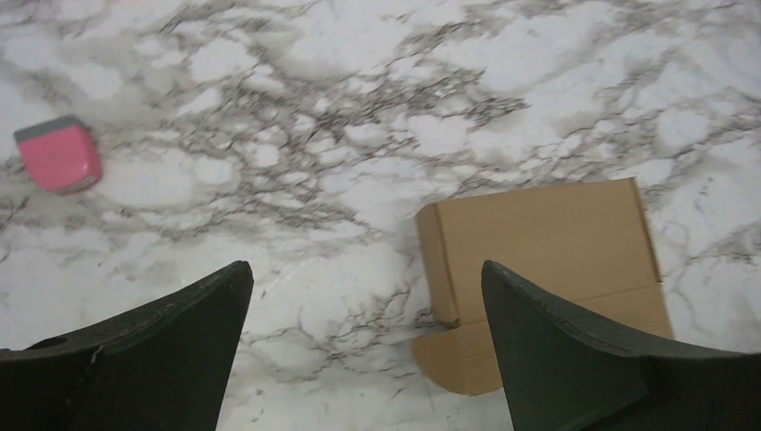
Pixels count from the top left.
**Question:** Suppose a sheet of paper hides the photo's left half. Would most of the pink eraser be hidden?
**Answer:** yes

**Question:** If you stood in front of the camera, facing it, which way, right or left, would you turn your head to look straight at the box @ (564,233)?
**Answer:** left

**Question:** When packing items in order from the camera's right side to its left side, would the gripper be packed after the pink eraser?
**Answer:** no

